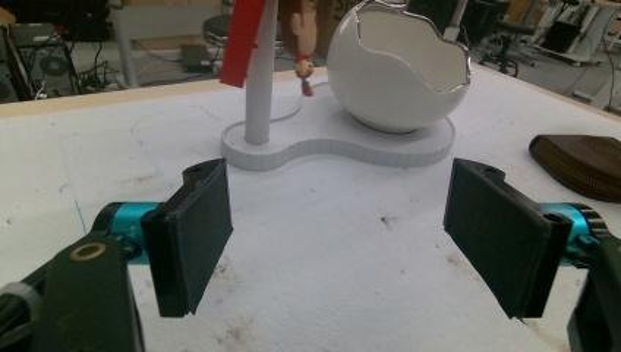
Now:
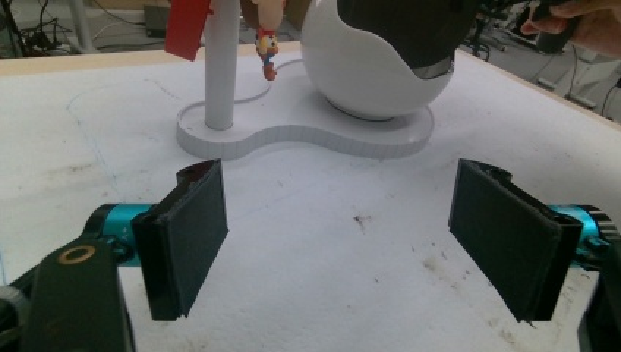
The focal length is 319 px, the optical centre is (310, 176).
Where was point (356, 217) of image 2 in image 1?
[382, 218]
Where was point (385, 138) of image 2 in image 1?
[408, 148]
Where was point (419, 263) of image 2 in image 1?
[443, 258]
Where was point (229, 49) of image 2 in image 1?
[266, 74]
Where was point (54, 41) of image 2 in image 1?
[105, 81]
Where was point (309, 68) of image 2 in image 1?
[336, 89]
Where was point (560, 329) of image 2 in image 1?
hidden
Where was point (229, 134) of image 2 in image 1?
[266, 147]
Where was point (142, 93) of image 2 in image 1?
[190, 117]
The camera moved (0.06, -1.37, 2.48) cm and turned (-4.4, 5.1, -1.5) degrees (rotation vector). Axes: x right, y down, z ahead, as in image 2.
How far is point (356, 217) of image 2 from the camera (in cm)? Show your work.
In image 1: (382, 218)
Lens distortion: small
Without the rotation = (382, 218) rotated by (4.4, -5.1, 1.5) degrees = (351, 194)
Parallax in y = 194 − 217 = -23 px
Pixels from centre = 194 − 176 = 18 px
Depth = (focal length × move down − pixels from centre × move ahead) ÷ parallax = (319 × (-1.37) − 18 × 2.48) ÷ (-23) = (-437.03 − 44.64) ÷ (-23) = -481.67 ÷ (-23) = 20.9 cm
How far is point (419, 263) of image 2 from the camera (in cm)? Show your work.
In image 1: (443, 258)
Lens distortion: small
Without the rotation = (443, 258) rotated by (4.4, -5.1, 1.5) degrees = (407, 233)
Parallax in y = 233 − 263 = -30 px
Pixels from centre = 233 − 176 = 57 px
Depth = (focal length × move down − pixels from centre × move ahead) ÷ parallax = (319 × (-1.37) − 57 × 2.48) ÷ (-30) = (-437.03 − 141.36) ÷ (-30) = -578.39 ÷ (-30) = 19.3 cm
